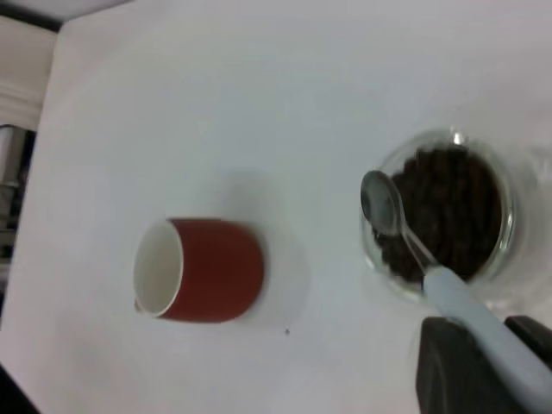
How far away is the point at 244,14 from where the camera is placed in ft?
1.742

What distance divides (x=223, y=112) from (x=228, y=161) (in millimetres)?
55

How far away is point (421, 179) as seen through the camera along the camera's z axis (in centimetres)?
29.4

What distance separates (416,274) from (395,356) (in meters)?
0.106

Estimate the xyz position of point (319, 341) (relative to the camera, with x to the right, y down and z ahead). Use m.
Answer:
(0.038, 0.102, 0.411)

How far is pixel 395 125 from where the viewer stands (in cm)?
38.4

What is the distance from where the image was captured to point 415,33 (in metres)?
0.381

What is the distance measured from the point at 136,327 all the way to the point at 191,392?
0.126 metres

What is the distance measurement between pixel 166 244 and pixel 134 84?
325 millimetres

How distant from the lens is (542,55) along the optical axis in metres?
0.315

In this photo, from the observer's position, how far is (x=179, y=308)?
41.3 cm

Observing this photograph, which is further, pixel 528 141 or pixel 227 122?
pixel 227 122

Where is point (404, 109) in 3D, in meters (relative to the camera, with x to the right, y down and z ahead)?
(0.096, -0.073, 0.380)

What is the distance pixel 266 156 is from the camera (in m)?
0.481

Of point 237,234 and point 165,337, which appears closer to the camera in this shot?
point 237,234

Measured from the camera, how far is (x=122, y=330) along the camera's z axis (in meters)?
0.629

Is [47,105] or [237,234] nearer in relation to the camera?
[237,234]
